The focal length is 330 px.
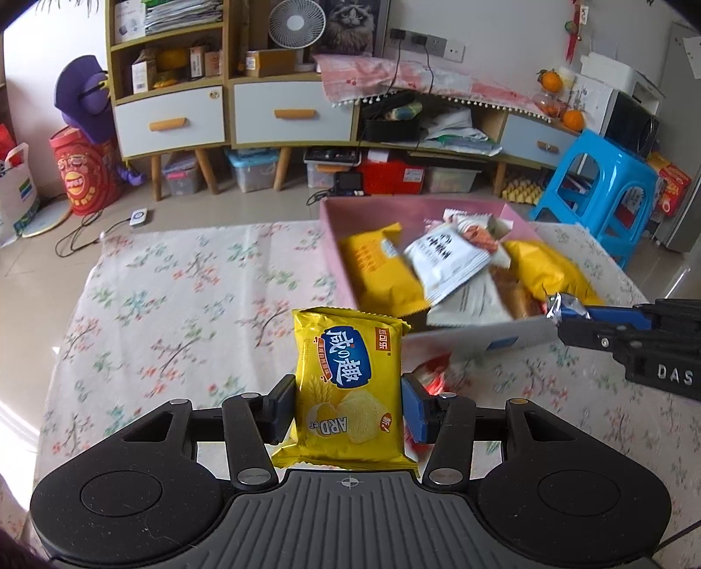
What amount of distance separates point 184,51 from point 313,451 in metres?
1.193

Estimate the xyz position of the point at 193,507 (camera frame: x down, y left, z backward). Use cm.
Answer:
(3.8, 2.9, -4.6)

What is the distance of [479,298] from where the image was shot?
0.259 metres

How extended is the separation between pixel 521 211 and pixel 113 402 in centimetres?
140.9

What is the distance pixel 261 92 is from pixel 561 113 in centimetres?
125.8

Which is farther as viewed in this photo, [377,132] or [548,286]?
[377,132]

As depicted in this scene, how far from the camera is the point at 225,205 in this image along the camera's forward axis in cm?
100.2

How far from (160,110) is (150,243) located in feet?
2.363

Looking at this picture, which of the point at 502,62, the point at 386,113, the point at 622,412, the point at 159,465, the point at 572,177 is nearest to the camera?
the point at 159,465

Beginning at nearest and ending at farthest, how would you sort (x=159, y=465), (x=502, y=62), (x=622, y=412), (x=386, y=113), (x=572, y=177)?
(x=159, y=465) < (x=622, y=412) < (x=386, y=113) < (x=502, y=62) < (x=572, y=177)

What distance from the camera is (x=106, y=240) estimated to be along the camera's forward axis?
0.319 m

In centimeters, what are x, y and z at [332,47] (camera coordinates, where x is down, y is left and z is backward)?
(-91.2, 6.7, -90.6)

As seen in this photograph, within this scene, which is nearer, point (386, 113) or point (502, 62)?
point (386, 113)

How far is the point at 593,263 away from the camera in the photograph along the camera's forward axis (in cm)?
41.7

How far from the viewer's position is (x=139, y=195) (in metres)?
1.007

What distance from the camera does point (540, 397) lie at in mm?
245

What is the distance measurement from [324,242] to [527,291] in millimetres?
218

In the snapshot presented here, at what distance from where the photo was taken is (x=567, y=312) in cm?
17.1

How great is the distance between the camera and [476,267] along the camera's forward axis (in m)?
0.249

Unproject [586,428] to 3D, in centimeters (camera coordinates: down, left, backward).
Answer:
(11.4, -21.2, -22.3)

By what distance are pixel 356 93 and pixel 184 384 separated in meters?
0.929

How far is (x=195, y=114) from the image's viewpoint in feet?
2.555
